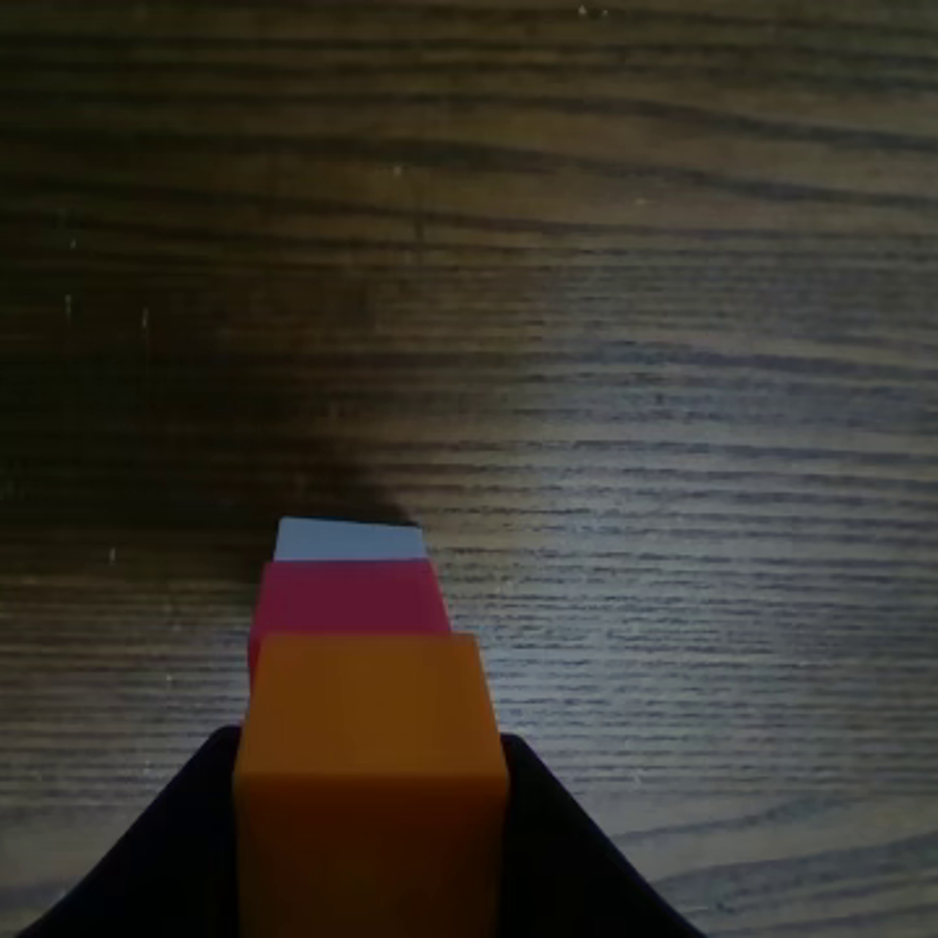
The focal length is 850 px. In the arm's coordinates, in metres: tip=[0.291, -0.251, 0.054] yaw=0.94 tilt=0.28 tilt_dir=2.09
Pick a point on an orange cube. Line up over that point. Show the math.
Orange cube: pixel (368, 730)
Spot straight below the gripper: (358, 783)
Gap right in the picture: about 0.000 m
Gap up in the picture: about 0.014 m
Picture right, in the arm's axes = (cos(yaw), sin(yaw)) = (cos(0.94), sin(0.94)) = (0.590, 0.808)
Picture up, in the arm's axes = (-sin(yaw), cos(yaw)) = (-0.808, 0.590)
Move = gap right * picture right + gap up * picture up = 0.000 * (0.590, 0.808) + 0.014 * (-0.808, 0.590) = (-0.011, 0.008) m
Target = tip + move = (0.291, -0.251) + (-0.011, 0.008) = (0.280, -0.243) m
Length of the move = sqrt((-0.011)^2 + 0.008^2) = 0.014 m
Lined up already (within 0.02 m)? 0.014 < 0.02, so yes
